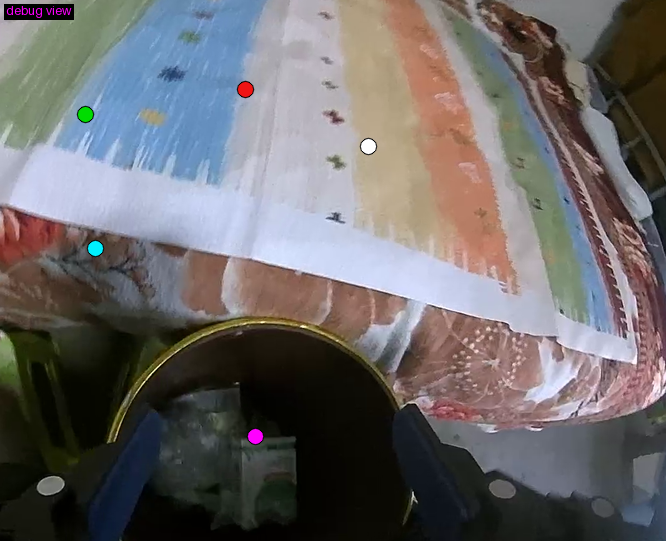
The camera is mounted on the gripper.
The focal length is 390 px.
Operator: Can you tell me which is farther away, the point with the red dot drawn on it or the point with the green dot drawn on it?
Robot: point with the red dot drawn on it
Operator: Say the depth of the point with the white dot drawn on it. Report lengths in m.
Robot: 0.337
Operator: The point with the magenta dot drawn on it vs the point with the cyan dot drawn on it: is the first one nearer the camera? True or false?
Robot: false
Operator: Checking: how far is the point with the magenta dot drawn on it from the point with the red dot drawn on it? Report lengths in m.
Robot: 0.385
